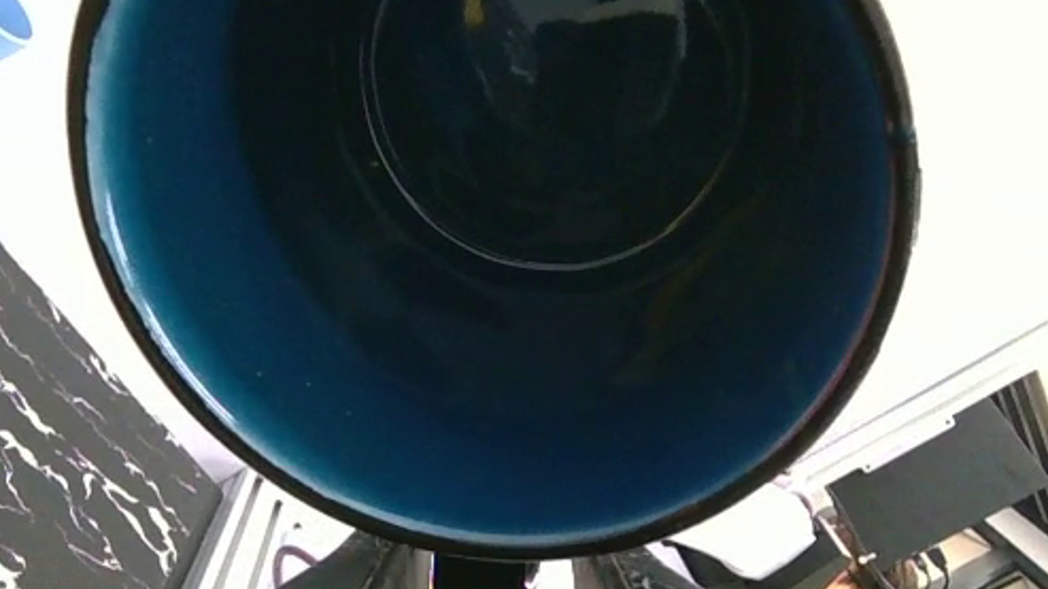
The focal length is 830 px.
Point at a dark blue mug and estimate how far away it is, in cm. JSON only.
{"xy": [498, 205], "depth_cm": 14.1}
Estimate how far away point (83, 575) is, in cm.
49.0
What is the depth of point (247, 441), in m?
0.094
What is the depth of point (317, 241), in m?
0.124
